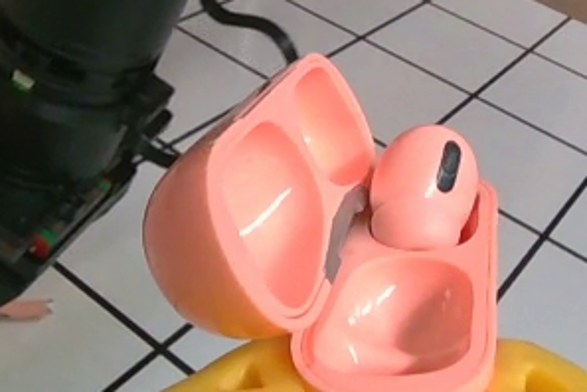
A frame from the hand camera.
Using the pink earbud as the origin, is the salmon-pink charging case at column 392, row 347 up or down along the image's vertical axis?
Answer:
Down.
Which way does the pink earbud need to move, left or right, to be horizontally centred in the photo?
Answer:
Left.
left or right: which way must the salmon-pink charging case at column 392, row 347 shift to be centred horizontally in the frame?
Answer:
Left.
